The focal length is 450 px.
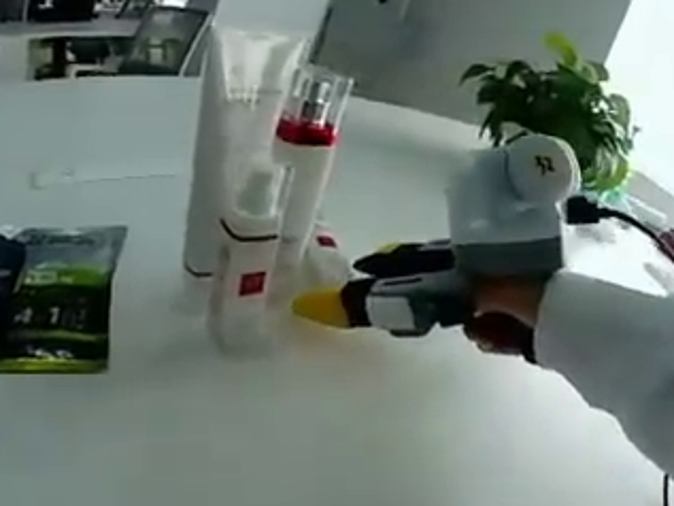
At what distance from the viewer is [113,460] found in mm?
182

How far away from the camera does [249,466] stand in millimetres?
202

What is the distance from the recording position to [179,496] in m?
0.177

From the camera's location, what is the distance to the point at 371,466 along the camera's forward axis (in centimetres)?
22.2

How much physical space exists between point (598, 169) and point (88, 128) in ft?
3.024

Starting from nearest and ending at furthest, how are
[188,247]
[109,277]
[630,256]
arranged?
[188,247]
[109,277]
[630,256]

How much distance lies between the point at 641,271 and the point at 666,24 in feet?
6.377

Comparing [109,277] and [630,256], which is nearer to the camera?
[109,277]

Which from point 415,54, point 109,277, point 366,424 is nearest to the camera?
point 366,424

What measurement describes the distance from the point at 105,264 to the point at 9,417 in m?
0.146

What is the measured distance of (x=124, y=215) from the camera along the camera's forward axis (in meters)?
0.374

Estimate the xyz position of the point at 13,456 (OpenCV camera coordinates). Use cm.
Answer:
(-16.3, 9.0, 16.3)

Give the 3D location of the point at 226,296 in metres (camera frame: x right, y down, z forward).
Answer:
(-0.063, 0.024, 0.250)

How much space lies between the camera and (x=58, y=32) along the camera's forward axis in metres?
1.814

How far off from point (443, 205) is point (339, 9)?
10.913 ft

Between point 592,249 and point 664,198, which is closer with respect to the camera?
point 592,249

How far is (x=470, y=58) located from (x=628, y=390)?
9.281ft

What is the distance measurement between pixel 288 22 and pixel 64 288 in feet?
9.372

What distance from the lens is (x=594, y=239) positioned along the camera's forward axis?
79.1cm

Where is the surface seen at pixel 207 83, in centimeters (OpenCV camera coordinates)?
(-6.7, -9.0, 21.5)

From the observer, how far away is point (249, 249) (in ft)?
0.773

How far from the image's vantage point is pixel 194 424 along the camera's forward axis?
0.215 m

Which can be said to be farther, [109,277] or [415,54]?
[415,54]
